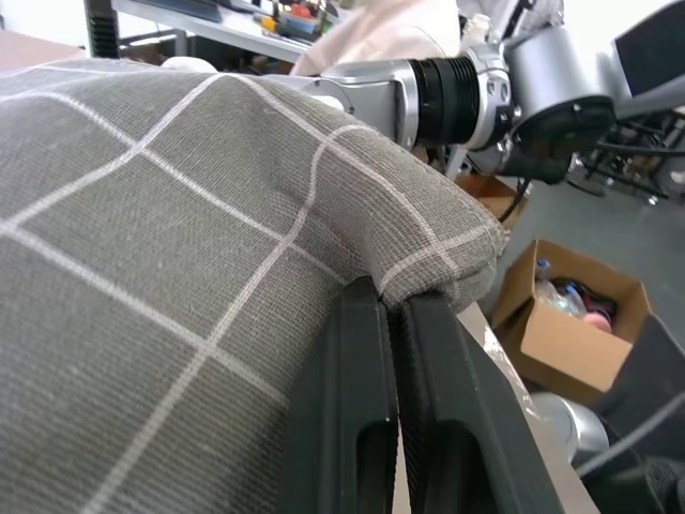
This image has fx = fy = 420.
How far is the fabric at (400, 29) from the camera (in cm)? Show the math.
True span ~ 28.9 cm
Edge pixels: (317, 41), (458, 22)
Apparent span = sqrt((458 - 317)**2 + (41 - 22)**2) = 142 px
Depth = focal length * true span / apparent span = 420 * 28.9 / 142 = 85.5 cm
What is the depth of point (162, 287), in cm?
8.6
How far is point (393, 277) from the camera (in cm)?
8.5
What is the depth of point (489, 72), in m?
0.273
